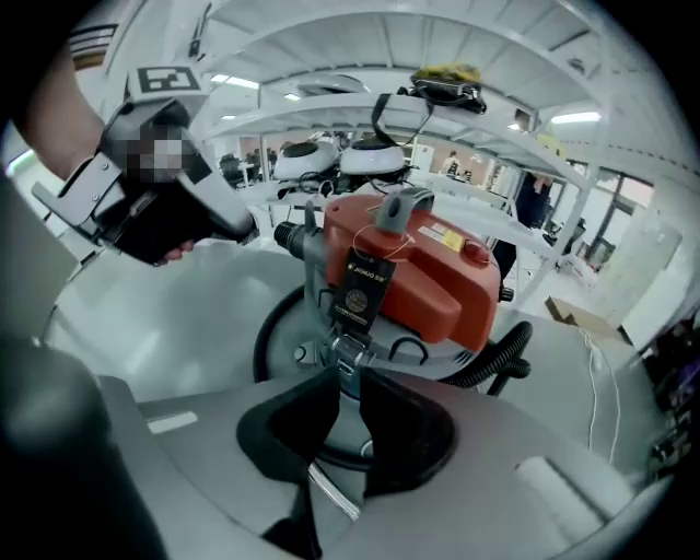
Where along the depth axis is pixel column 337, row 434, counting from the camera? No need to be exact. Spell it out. Thirty-three centimetres
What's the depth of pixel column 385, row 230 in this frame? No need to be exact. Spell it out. Sixteen centimetres
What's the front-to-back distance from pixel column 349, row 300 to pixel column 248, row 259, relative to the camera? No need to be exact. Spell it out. Sixty-eight centimetres
